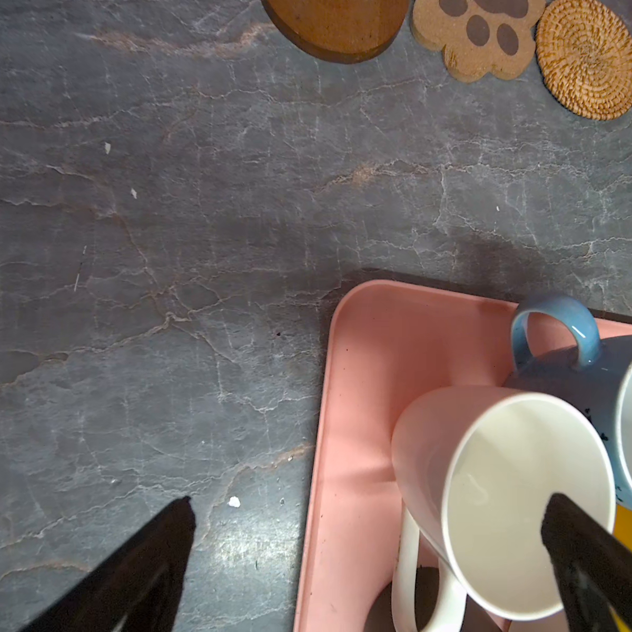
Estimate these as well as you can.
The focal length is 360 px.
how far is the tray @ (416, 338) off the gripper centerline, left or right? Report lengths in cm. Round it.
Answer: 4cm to the right, roughly.
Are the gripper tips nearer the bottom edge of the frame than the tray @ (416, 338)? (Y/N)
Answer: Y.
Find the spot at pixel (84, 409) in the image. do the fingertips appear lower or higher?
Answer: The fingertips are lower in the image.
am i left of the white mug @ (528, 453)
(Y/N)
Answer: Y
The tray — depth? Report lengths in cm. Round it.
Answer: Looks like 25cm.
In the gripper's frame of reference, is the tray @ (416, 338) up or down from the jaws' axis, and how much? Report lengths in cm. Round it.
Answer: Move the gripper 4cm down.
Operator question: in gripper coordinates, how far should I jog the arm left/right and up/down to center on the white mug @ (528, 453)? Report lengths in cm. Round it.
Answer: Shift 9cm to the right and 6cm down.
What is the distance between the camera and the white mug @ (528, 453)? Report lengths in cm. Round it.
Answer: Looks like 20cm.
